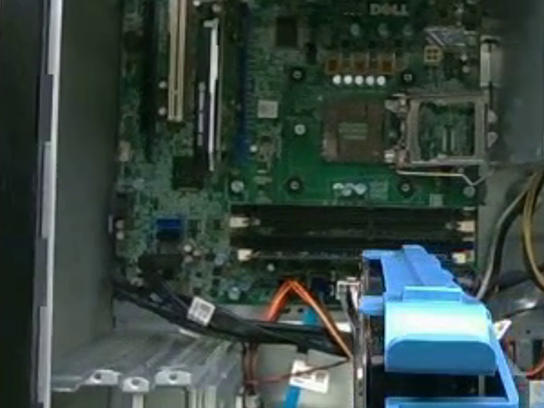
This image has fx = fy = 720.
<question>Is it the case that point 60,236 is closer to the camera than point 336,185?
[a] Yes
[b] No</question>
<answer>a</answer>
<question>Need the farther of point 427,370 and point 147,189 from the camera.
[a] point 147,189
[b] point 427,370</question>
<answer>a</answer>
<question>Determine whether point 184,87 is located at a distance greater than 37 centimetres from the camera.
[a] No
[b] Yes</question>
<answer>b</answer>
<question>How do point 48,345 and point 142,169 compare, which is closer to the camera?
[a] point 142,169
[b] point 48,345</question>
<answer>b</answer>
